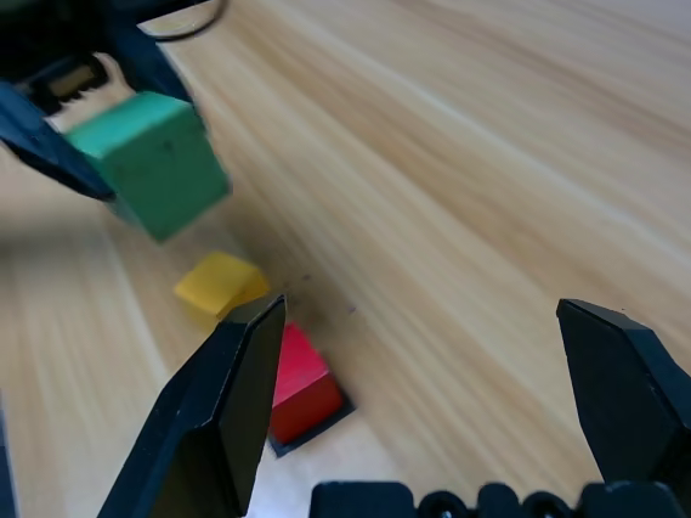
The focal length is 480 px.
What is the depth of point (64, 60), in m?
0.22
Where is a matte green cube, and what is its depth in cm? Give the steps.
Pixel: (147, 145)
Endpoints: (113, 187), (204, 129)
Apparent size = sqrt((204 - 113)**2 + (187 - 129)**2) = 108 px
True size ~ 4.4 cm
Depth = focal length * true size / apparent size = 480 * 4.4 / 108 = 19.6 cm
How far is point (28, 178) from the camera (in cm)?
45.9
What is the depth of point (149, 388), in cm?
28.7
